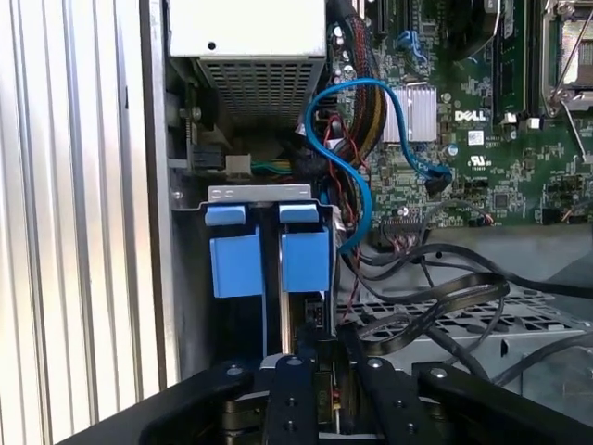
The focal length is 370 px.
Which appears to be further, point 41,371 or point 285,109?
point 41,371

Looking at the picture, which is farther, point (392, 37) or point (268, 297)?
point (392, 37)

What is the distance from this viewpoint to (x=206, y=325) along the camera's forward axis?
8.71 inches

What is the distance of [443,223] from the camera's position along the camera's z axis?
308mm

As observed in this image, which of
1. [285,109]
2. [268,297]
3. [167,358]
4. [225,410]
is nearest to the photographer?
[225,410]

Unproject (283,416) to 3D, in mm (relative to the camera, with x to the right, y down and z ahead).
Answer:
(-3, 41, 79)

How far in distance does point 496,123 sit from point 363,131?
0.467 ft

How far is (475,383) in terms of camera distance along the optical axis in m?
0.092

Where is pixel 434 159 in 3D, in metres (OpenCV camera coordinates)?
(0.114, -0.056, 0.303)

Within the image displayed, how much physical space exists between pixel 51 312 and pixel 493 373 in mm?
338

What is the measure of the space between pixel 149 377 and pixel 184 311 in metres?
0.179

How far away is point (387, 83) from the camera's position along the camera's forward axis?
11.63 inches

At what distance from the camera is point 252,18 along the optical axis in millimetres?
145

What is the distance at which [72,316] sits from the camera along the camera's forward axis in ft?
1.002

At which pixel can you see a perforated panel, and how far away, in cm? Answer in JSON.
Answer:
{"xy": [463, 324], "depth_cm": 25.1}

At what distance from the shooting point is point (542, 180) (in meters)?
0.313

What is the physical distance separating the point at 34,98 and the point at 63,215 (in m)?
0.097

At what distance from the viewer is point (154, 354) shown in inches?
12.29
